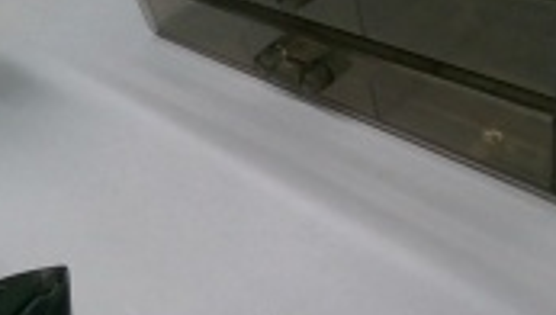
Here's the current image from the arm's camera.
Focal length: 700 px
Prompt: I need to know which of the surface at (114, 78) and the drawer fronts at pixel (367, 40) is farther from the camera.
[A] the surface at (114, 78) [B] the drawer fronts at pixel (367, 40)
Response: [A] the surface at (114, 78)

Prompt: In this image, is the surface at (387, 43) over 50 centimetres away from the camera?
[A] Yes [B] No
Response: [B] No

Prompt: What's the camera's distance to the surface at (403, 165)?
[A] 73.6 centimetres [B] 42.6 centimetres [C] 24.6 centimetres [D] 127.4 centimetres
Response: [C] 24.6 centimetres

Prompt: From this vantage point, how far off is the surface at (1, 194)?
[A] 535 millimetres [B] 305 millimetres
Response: [B] 305 millimetres

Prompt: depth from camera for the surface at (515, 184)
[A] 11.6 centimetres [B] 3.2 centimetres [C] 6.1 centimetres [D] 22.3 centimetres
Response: [D] 22.3 centimetres

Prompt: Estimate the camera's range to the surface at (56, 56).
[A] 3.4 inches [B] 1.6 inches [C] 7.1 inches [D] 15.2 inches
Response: [D] 15.2 inches

